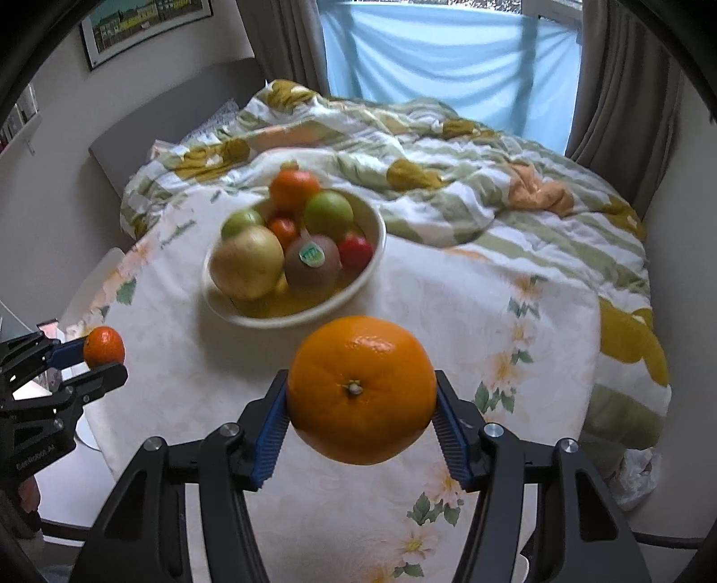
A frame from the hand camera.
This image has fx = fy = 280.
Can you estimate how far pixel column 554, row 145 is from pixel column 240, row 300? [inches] about 57.2 in
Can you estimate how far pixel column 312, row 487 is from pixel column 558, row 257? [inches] about 24.5 in
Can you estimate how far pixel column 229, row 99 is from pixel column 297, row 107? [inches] about 27.0 in
